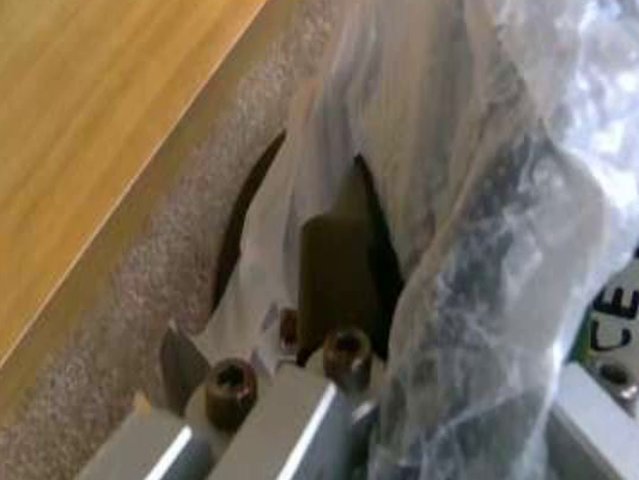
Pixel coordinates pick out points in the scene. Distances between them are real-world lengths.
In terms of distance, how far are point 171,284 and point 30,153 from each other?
116 millimetres

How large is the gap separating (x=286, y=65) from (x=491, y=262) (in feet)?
1.02

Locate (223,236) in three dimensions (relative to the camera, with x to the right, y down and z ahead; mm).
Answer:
(-58, -2, 353)

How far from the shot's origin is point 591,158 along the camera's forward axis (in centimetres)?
8.9

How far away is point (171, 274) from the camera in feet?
1.12

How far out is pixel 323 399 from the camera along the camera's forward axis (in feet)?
0.30

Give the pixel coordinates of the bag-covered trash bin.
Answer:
(564, 13)

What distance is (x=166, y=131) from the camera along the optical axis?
0.849ft

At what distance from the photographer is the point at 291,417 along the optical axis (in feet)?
0.29

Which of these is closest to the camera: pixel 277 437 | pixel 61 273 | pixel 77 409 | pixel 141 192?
pixel 277 437

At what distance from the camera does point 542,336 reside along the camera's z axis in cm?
9.0

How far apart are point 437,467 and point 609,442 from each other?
1.00 inches

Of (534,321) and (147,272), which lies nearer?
(534,321)

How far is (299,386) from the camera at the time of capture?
3.74 inches

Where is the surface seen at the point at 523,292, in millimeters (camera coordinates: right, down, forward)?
(32, 6, 90)

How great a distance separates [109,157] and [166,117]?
0.093ft

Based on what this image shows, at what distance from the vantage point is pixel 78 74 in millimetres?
251

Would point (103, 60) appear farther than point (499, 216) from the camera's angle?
Yes
